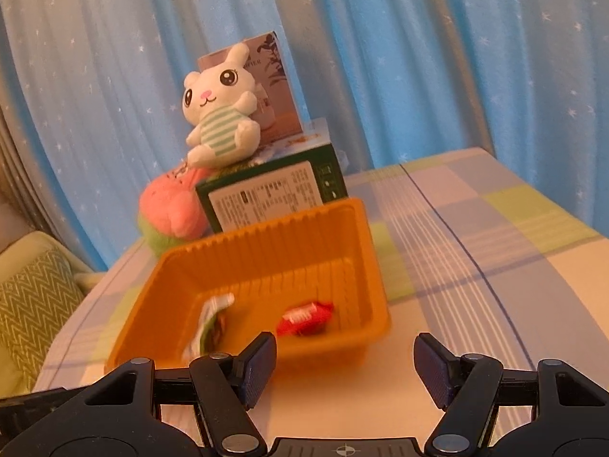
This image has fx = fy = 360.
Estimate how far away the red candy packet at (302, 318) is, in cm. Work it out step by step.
Real span ≈ 4.8 cm
Edges: (280, 320), (331, 316)
Span in the image = √((331 - 280)² + (320 - 316)²) = 51 px
Depth = focal length · real span / span in the image = 360 · 4.8 / 51 = 33.9 cm
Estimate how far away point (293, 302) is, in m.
0.40
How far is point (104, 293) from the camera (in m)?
0.55
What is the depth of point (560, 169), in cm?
70.3
